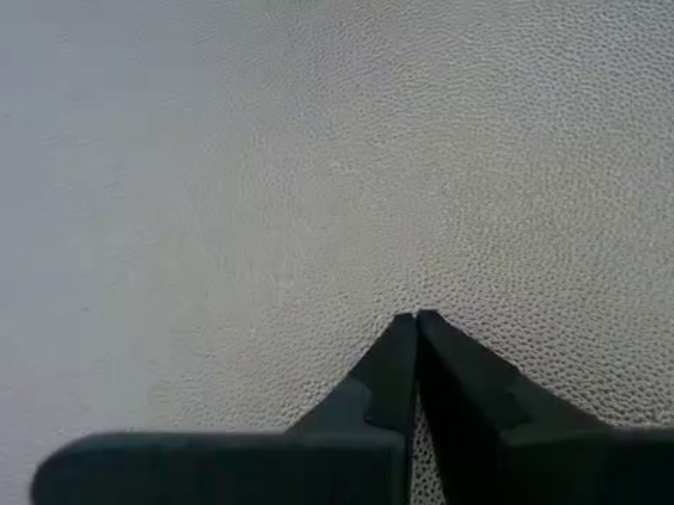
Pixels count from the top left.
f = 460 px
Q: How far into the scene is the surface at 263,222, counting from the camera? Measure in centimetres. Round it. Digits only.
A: 12
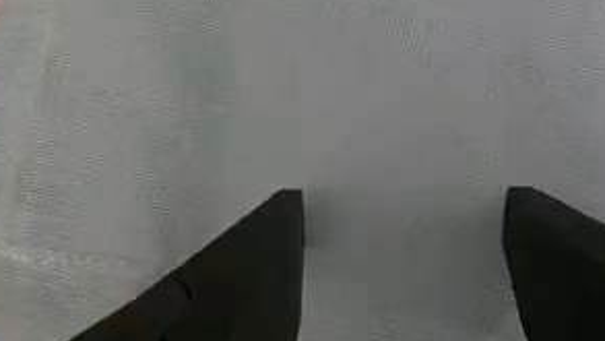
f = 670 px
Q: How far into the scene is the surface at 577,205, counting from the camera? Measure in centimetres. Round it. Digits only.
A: 11
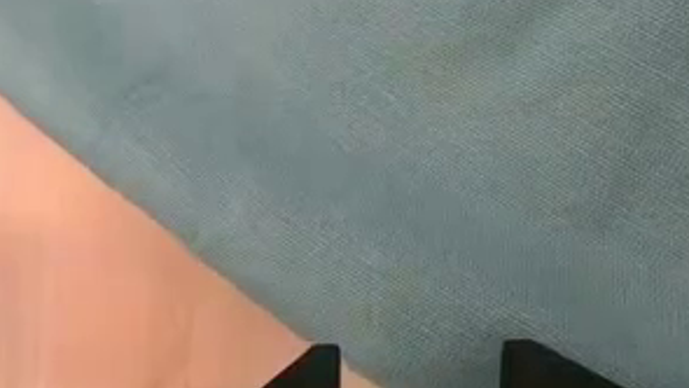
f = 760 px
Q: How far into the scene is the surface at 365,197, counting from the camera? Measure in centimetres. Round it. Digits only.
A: 15
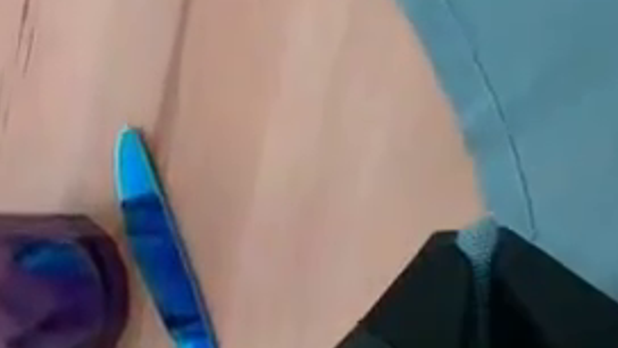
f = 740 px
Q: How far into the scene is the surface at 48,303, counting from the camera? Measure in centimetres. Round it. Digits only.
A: 26
